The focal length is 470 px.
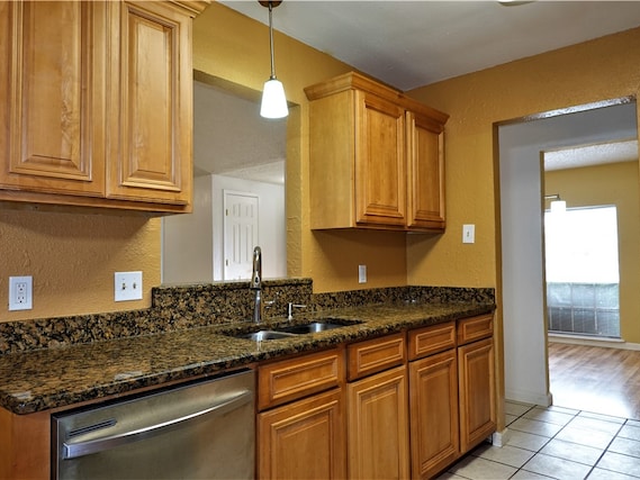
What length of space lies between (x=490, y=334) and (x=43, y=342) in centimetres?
248

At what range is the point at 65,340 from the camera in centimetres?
163

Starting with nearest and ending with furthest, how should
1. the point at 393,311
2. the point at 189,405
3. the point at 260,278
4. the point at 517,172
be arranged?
1. the point at 189,405
2. the point at 260,278
3. the point at 393,311
4. the point at 517,172

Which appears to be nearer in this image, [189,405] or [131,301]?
[189,405]

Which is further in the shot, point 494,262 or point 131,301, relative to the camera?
point 494,262

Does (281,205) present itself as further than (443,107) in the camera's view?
Yes

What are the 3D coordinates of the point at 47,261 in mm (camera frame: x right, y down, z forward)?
(-958, 75, 1615)

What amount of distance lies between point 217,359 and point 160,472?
34 cm

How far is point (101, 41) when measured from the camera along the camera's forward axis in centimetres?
144

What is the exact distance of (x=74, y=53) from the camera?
1380 millimetres

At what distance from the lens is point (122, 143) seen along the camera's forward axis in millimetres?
1485

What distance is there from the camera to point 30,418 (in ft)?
3.45

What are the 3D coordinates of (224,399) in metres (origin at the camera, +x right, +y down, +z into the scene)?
(-0.30, 0.49, 1.44)

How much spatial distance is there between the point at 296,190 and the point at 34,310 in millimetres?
1468

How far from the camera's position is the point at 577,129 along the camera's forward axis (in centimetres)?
382

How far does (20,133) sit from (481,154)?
264 centimetres

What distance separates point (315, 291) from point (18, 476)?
178 centimetres

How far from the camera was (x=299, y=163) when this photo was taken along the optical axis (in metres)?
2.64

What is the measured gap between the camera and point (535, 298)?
3894 millimetres

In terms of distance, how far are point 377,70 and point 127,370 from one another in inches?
98.3

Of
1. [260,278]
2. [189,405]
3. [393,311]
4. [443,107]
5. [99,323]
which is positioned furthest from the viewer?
[443,107]

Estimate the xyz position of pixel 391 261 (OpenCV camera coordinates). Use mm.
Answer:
(505, 151, 3307)

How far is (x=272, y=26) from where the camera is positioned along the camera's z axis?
2431 millimetres
